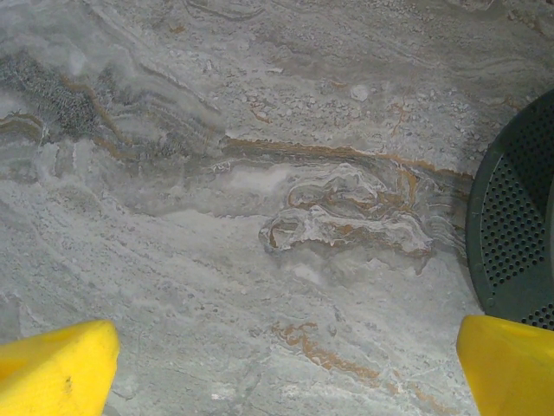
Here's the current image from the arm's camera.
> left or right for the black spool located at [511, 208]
right
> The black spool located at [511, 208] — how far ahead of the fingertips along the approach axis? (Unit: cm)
11.5 cm forward.
